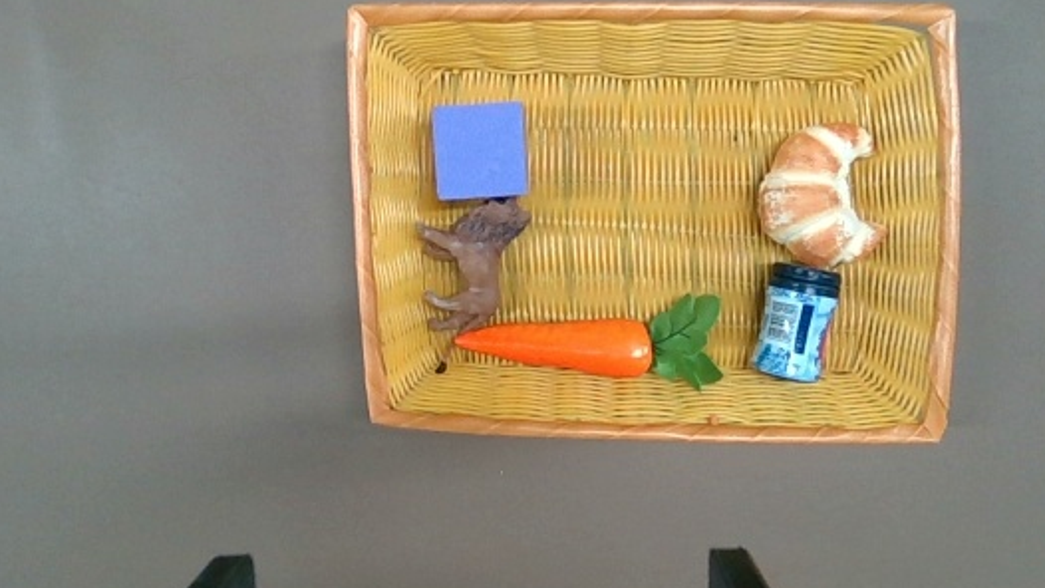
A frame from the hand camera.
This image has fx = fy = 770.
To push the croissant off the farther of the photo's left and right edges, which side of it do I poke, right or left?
right

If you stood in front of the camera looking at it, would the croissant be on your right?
no

